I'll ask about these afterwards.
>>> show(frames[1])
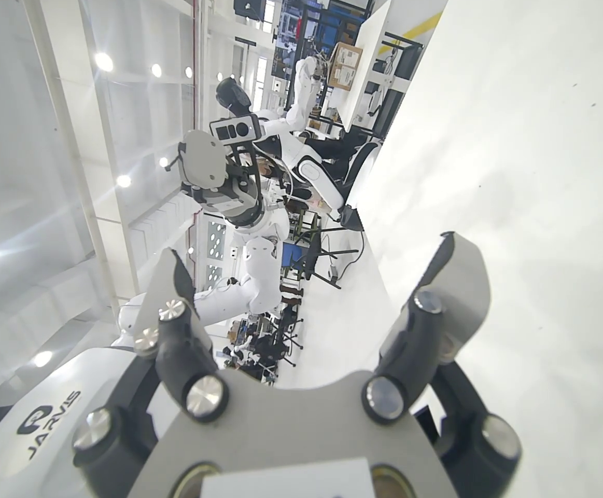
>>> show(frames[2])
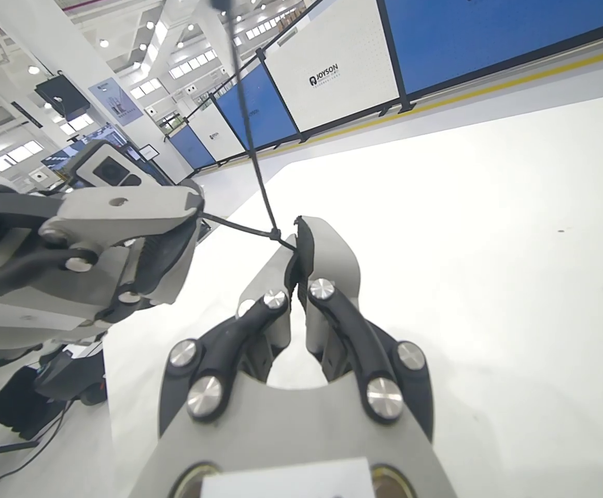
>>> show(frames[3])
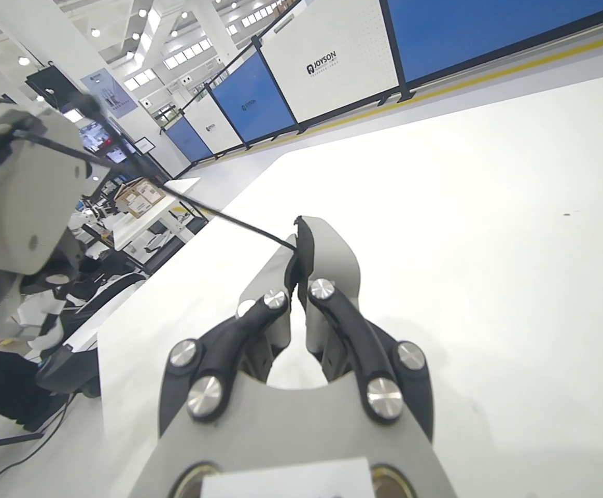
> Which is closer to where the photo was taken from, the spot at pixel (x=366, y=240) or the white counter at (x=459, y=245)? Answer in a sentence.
Comparing how far the spot at pixel (x=366, y=240) and the white counter at (x=459, y=245) are from the camera, the nearer is the white counter at (x=459, y=245).
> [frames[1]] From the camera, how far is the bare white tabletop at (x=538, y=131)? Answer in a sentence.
Along the camera's viewing axis, the bare white tabletop at (x=538, y=131) is 0.2 m out.
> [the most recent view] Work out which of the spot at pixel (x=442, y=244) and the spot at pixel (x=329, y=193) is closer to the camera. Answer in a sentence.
Comparing the spot at pixel (x=442, y=244) and the spot at pixel (x=329, y=193), the smaller distance from the camera belongs to the spot at pixel (x=442, y=244).
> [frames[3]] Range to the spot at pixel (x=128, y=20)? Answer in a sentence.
The range from the camera to the spot at pixel (x=128, y=20) is 4.3 m.
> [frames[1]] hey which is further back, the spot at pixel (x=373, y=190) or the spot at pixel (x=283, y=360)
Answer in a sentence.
Of the two, the spot at pixel (x=373, y=190) and the spot at pixel (x=283, y=360), the farther is the spot at pixel (x=283, y=360).
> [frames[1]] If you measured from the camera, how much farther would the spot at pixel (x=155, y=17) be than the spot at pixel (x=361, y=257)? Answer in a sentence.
The distance from the camera to the spot at pixel (x=155, y=17) exceeds that to the spot at pixel (x=361, y=257) by 1.2 m.
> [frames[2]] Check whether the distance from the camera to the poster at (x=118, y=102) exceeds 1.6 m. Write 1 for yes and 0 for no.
1
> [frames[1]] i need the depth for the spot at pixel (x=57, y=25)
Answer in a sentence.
The spot at pixel (x=57, y=25) has a depth from the camera of 2.5 m.
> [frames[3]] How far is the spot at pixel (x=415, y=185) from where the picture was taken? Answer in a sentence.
Seen from the camera, the spot at pixel (x=415, y=185) lies at a depth of 0.3 m.
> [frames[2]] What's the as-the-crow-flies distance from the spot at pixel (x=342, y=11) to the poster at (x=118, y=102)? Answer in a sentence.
The distance of the spot at pixel (x=342, y=11) from the poster at (x=118, y=102) is about 3.5 m.
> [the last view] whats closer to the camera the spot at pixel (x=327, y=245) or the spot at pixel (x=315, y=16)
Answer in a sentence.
From the camera's viewpoint, the closer of the spot at pixel (x=327, y=245) and the spot at pixel (x=315, y=16) is the spot at pixel (x=327, y=245).
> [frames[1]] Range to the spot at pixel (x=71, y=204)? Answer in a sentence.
In camera coordinates, the spot at pixel (x=71, y=204) has a depth of 3.4 m.
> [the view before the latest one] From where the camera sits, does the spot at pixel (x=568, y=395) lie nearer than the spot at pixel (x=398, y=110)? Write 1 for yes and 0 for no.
1
